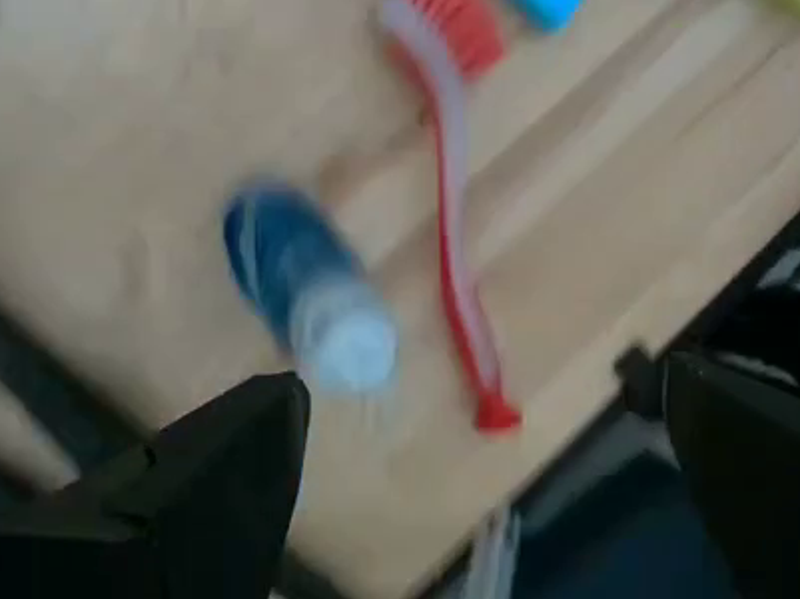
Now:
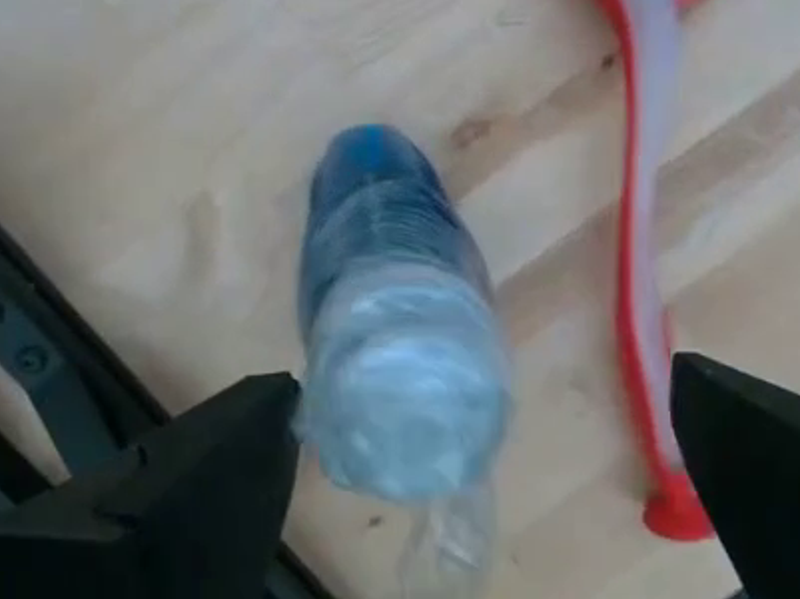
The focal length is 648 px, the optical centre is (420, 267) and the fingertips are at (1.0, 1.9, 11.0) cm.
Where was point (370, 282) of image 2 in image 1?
[321, 291]
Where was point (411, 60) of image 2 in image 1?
[286, 125]
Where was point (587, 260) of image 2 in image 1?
[420, 252]
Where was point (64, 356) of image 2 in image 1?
[44, 368]
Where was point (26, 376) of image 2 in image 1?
[15, 387]
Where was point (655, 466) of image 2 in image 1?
[478, 390]
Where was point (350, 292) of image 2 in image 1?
[310, 298]
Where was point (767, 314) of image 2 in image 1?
[538, 279]
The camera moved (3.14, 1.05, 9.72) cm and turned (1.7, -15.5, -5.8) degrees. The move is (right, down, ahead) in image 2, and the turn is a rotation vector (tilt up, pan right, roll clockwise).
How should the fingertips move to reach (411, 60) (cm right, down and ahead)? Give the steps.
Match in image 1: (286, 125)
Lens distortion: small
Without the rotation = (286, 125) rotated by (-1.7, 15.5, 5.8) degrees = (477, 143)
Disparity in y = 143 - 60 = 83 px
Pixels from centre = 143 - 267 = -124 px
Depth = (focal length * move down - pixels from centre * move ahead) / disparity = (648 * 1.05 - (-124) * 9.72) / 83 = (680.4 - (-1205.28)) / 83 = 1885.68 / 83 = 22.7 cm
Right of the camera = (x - centre x) * depth / focal length = (411 - 420) * 22.7 / 648 = -0.3 cm
Down from the camera = (y - centre y) * depth / focal length = (60 - 267) * 22.7 / 648 = -7.3 cm
Offset = (right, down, depth) - fingertips = (-0.3, -7.3, 22.7) - (1.0, 1.9, 11.0) = (-1.3, -9.2, 11.7) cm
Between the fingers? no
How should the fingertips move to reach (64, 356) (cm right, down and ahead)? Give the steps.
Match in image 1: (44, 368)
Lens distortion: small
Without the rotation = (44, 368) rotated by (-1.7, 15.5, 5.8) degrees = (242, 350)
Disparity in x = 242 - 64 = 178 px
Pixels from centre = 242 - 420 = -178 px
Depth = (focal length * move right - pixels from centre * move ahead) / disparity = (648 * 3.14 - (-178) * 9.72) / 178 = (2034.72 - (-1730.16)) / 178 = 3764.88 / 178 = 21.2 cm
Right of the camera = (x - centre x) * depth / focal length = (64 - 420) * 21.2 / 648 = -11.6 cm
Down from the camera = (y - centre y) * depth / focal length = (356 - 267) * 21.2 / 648 = 2.9 cm
Offset = (right, down, depth) - fingertips = (-11.6, 2.9, 21.2) - (1.0, 1.9, 11.0) = (-12.6, 1.0, 10.2) cm
Between the fingers? no
